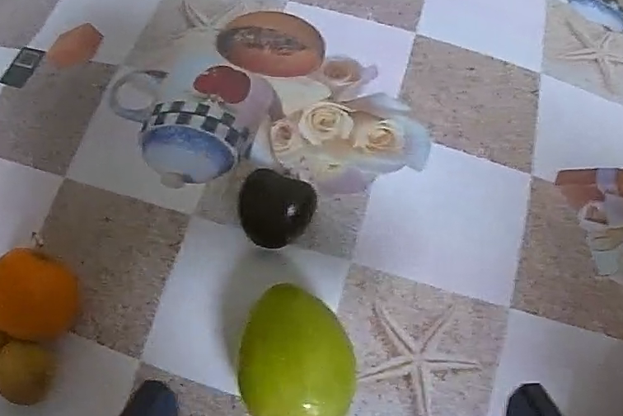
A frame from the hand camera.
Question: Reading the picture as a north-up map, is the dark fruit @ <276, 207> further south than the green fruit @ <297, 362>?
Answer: No.

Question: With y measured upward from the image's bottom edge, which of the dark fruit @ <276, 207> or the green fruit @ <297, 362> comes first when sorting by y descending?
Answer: The dark fruit.

